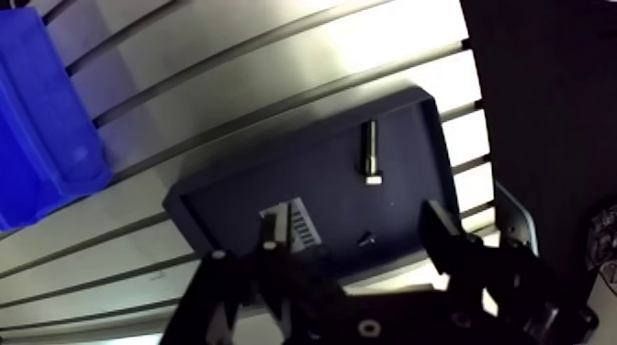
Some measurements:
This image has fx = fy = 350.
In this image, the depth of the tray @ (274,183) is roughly 27.3 cm.
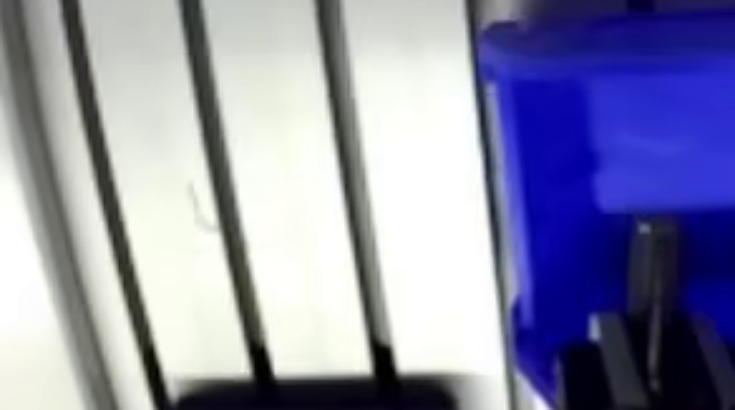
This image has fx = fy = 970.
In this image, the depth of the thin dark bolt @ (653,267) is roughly 16.7 cm.
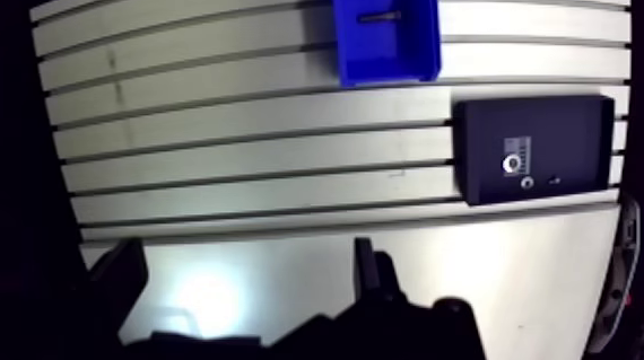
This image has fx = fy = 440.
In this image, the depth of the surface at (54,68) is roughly 48.7 cm.
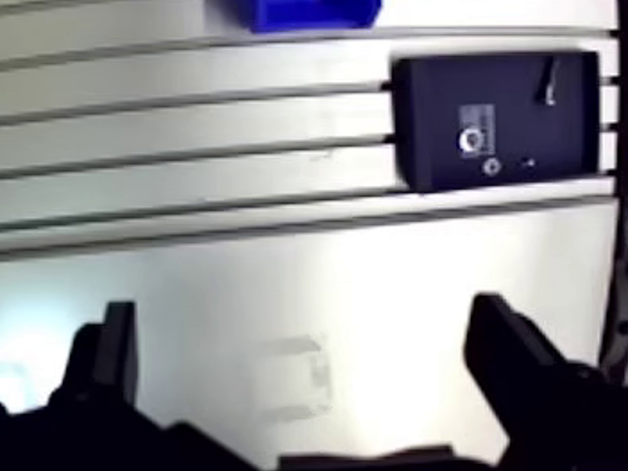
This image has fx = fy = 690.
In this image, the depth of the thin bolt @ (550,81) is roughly 64.8 cm.
